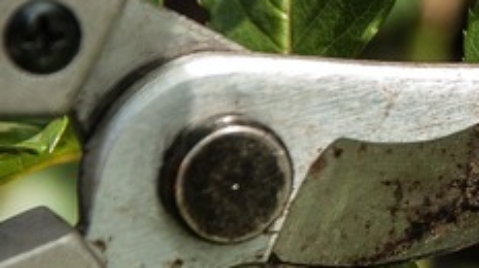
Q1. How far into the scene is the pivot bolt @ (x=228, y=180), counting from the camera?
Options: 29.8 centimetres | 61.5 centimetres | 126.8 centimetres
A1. 29.8 centimetres

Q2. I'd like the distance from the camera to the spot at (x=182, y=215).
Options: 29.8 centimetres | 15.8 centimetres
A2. 29.8 centimetres

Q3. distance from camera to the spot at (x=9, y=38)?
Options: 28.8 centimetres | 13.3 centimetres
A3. 28.8 centimetres

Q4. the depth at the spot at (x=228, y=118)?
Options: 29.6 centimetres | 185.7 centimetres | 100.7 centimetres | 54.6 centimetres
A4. 29.6 centimetres

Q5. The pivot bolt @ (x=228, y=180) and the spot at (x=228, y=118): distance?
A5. 0.7 centimetres

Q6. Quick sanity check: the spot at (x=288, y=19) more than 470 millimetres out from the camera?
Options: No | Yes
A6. No

